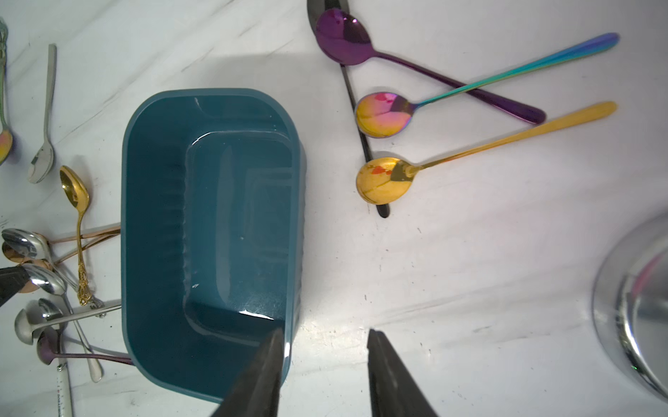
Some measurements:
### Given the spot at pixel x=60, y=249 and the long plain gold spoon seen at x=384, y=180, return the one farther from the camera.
The spot at pixel x=60, y=249

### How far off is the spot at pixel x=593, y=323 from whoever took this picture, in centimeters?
21.0 cm

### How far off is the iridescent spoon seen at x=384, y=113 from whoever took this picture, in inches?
8.3 in

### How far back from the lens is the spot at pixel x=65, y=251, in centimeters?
30.5 cm

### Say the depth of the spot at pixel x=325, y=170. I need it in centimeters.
24.2 cm

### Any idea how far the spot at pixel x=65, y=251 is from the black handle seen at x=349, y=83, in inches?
16.5 in

